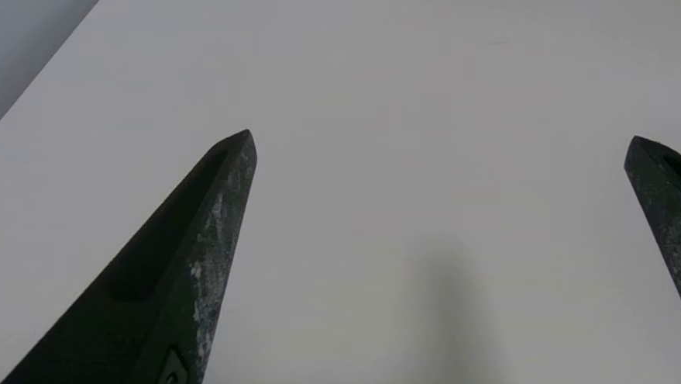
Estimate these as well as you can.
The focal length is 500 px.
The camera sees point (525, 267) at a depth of 19.2 centimeters.
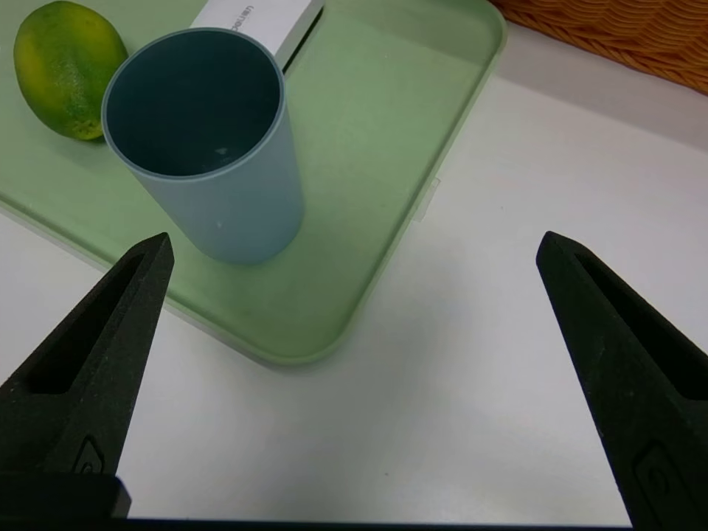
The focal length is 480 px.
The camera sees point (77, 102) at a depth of 25.1 centimeters.
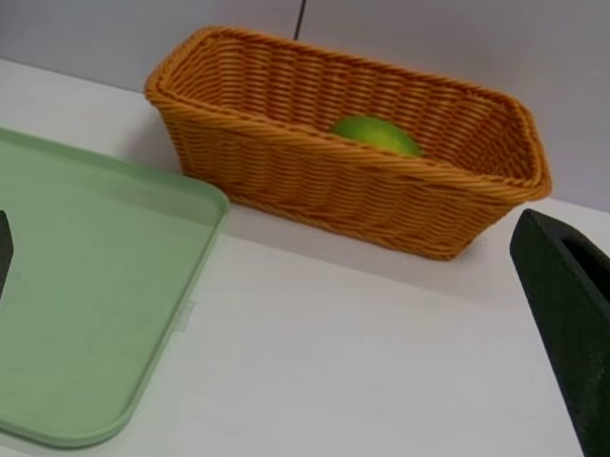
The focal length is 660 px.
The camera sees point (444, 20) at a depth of 59.7 centimeters.
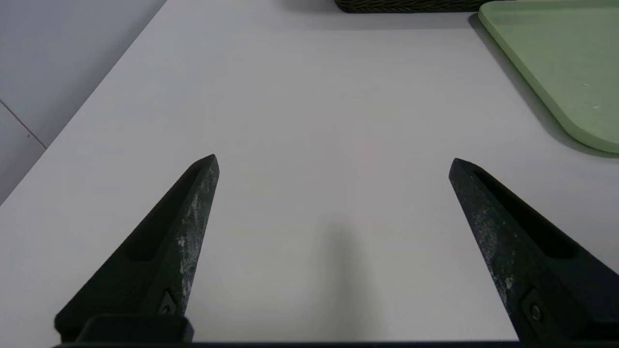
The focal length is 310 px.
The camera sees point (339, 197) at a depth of 21.5 centimeters.
